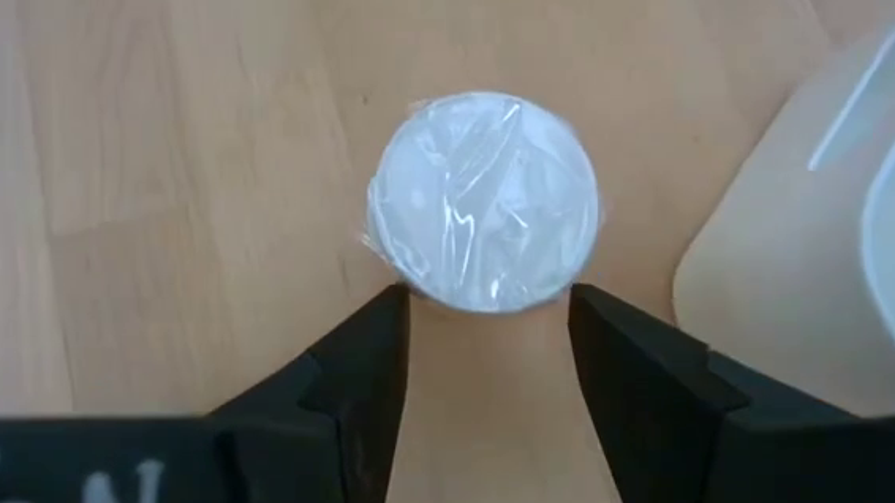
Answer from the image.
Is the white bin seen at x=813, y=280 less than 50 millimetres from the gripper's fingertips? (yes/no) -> No.
